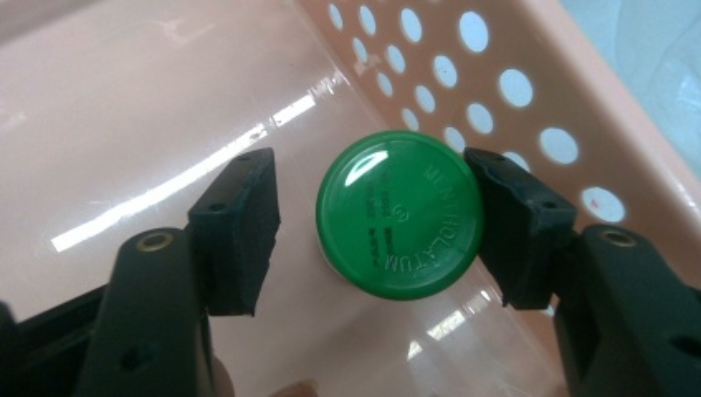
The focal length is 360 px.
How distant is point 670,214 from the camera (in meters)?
0.062

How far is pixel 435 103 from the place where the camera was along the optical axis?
0.103 m

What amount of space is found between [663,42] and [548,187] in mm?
146

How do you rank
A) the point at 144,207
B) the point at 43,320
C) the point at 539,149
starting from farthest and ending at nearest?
1. the point at 144,207
2. the point at 539,149
3. the point at 43,320

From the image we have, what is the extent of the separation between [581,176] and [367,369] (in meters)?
0.095

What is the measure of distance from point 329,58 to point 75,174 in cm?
10.4

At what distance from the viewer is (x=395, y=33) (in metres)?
0.101

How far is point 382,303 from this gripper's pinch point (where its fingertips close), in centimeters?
5.0

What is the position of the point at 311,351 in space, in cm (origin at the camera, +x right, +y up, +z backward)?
(-1.4, -5.4, -12.8)

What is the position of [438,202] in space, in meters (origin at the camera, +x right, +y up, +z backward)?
(0.018, -0.001, -0.073)

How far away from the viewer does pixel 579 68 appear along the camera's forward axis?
0.204 feet

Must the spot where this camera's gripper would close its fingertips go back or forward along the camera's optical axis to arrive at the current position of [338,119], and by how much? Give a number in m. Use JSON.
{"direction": "forward", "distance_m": 0.033}

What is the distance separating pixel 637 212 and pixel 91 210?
0.523 feet

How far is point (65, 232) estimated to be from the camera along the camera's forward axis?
12.6 centimetres

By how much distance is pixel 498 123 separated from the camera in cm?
8.6

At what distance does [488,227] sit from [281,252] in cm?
8.0

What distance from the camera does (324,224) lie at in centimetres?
7.1

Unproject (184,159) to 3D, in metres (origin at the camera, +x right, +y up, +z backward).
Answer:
(-0.062, 0.015, -0.134)

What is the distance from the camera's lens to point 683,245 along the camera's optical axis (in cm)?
6.4

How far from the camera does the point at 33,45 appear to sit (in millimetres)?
134

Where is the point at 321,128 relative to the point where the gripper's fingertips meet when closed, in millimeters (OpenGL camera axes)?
(-16, 23, -32)

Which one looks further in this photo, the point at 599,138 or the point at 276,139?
the point at 276,139

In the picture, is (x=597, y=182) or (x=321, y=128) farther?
(x=321, y=128)

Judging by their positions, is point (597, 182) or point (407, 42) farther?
point (407, 42)

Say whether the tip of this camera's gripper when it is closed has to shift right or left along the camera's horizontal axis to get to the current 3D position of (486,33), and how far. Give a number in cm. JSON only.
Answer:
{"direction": "right", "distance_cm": 2.3}

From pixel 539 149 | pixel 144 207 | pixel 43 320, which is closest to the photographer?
pixel 43 320
